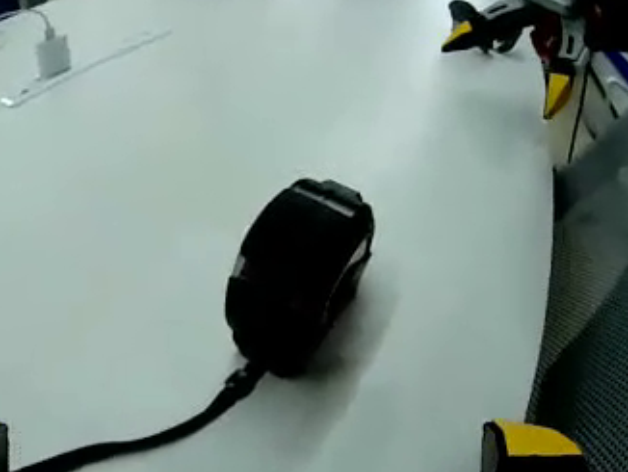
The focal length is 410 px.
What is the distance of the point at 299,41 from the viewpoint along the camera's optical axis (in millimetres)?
572

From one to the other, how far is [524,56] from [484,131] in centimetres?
47.2

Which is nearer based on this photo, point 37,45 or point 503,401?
point 503,401

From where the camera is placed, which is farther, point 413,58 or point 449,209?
point 413,58

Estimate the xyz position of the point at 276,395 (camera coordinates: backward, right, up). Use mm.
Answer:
(-198, -18, -82)

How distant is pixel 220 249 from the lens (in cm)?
26.5

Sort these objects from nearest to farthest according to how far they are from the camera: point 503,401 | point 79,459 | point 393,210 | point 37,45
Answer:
1. point 79,459
2. point 503,401
3. point 393,210
4. point 37,45

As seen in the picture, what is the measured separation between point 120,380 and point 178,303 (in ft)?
0.193

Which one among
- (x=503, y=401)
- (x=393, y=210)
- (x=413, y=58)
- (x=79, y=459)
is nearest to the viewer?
(x=79, y=459)

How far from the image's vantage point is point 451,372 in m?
0.219

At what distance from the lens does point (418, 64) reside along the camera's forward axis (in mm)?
561

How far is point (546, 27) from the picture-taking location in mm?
365

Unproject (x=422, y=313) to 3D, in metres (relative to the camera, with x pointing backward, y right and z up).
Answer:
(-0.247, 0.069, -0.048)

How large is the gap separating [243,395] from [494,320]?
6.66 inches

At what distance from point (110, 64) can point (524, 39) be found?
0.955 metres

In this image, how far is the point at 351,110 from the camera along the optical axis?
424mm

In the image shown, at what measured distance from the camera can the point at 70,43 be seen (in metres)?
0.543

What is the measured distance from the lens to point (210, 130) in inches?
14.44

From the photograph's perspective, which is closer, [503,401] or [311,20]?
[503,401]

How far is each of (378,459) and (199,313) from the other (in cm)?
12.9

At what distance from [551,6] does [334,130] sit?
0.276 metres

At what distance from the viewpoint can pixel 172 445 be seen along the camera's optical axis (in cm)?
17.0

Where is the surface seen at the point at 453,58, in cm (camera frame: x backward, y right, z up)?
(-61.1, 24.1, 29.3)
